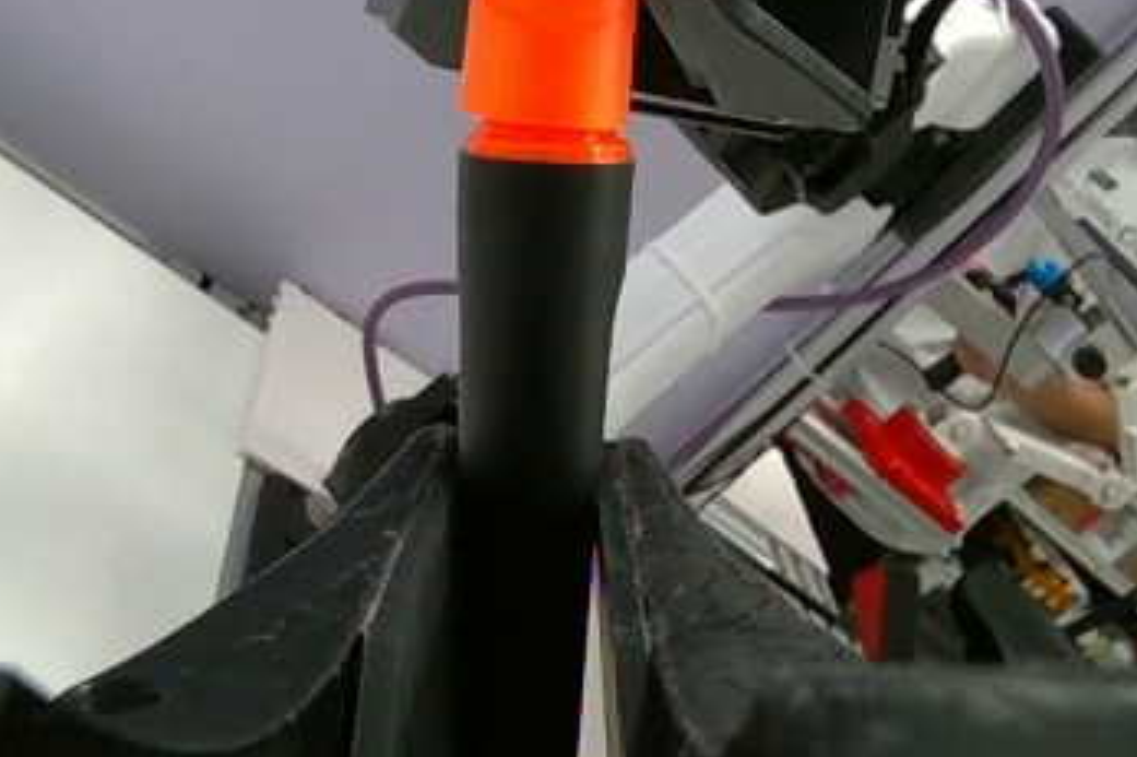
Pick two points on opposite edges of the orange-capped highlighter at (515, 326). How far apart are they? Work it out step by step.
True span ≈ 1.4 cm
Endpoints: (460, 324), (610, 330)
Span in the image = √((610 − 460)² + (330 − 324)²) = 150 px
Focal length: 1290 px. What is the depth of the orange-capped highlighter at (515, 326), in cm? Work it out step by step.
Depth = focal length × true span / span in the image = 1290 × 1.4 / 150 = 12.0 cm
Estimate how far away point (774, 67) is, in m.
0.15
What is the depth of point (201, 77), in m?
0.75
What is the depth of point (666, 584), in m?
0.10
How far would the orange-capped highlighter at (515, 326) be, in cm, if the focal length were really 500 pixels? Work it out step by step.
Depth = focal length × true span / span in the image = 500 × 1.4 / 150 = 4.7 cm
